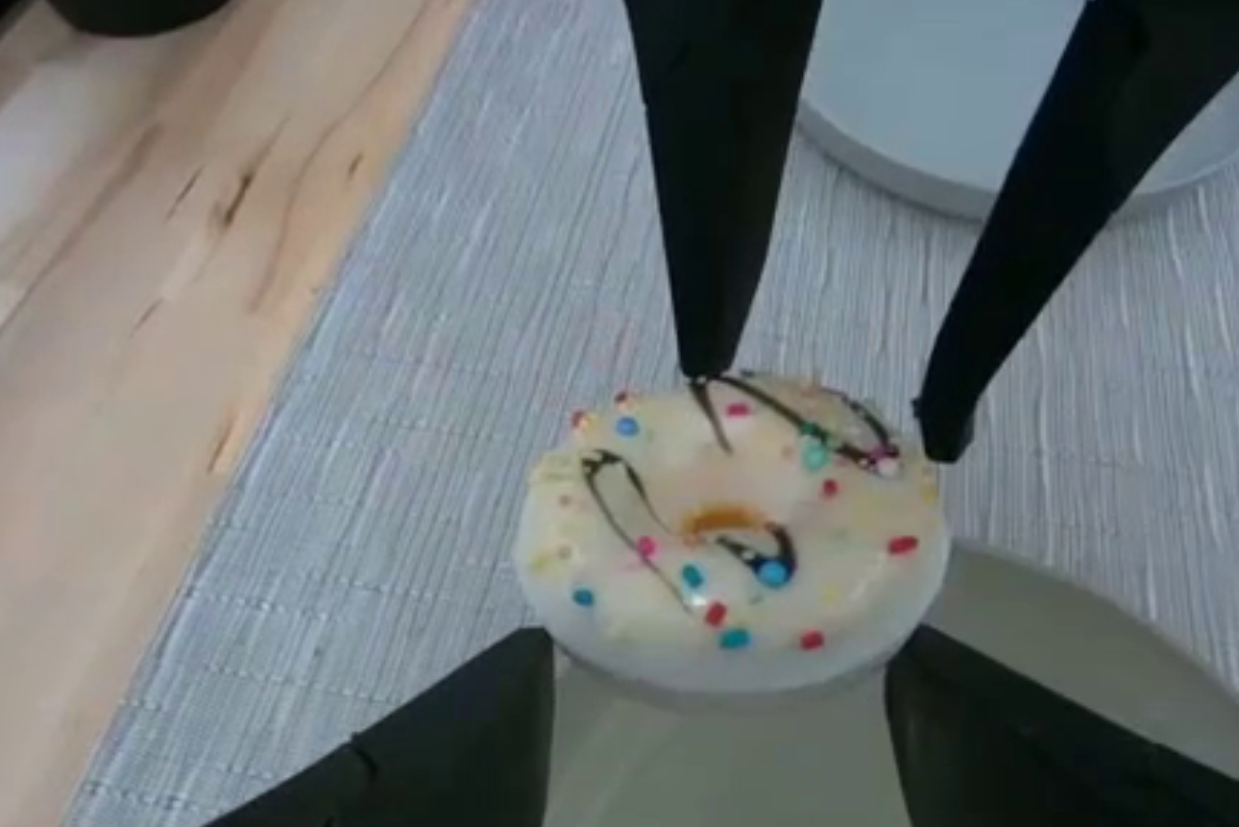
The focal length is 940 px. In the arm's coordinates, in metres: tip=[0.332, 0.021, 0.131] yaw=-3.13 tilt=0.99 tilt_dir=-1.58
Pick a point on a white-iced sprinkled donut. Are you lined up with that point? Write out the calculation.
White-iced sprinkled donut: pixel (736, 540)
Where the gripper would land, going straight down: (730, 674)
Gap right in the image ~ -0.001 m
Gap up in the image ~ 0.006 m
Image right, in the arm's axes = (cos(yaw), sin(yaw)) = (cos(-3.13), sin(-3.13)) = (-1.000, -0.012)
Image up, in the arm's axes = (-sin(yaw), cos(yaw)) = (0.012, -1.000)
Move = gap right * image right + gap up * image up = -0.001 * (-1.000, -0.012) + 0.006 * (0.012, -1.000) = (0.001, -0.006) m
Target = tip + move = (0.332, 0.021) + (0.001, -0.006) = (0.333, 0.015) m
Length of the move = sqrt(0.001**2 + (-0.006)**2) = 0.006 m
Lined up (within 0.02 m)? 0.006 < 0.02, so yes
